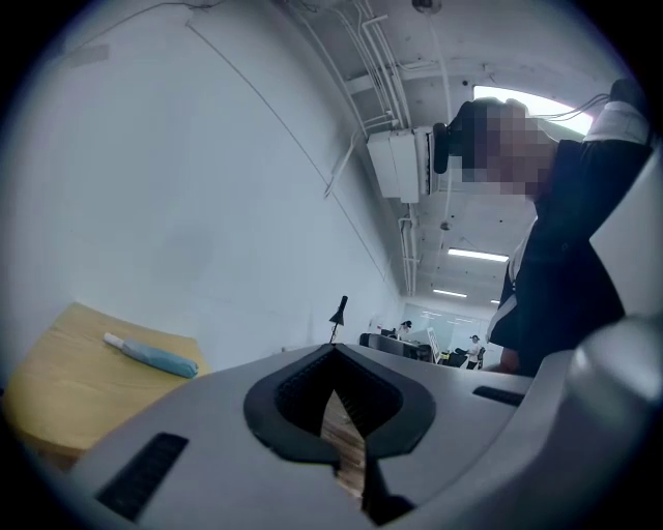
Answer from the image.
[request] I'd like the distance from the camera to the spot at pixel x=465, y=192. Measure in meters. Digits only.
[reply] 1.827
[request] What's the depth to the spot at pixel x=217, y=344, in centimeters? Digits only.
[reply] 70.3
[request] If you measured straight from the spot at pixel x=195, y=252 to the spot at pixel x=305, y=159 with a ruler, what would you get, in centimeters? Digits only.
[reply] 97.1
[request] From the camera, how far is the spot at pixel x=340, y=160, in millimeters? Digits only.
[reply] 1401
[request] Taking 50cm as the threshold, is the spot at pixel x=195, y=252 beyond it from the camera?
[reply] Yep.
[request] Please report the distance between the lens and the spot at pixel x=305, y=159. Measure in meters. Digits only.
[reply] 1.050
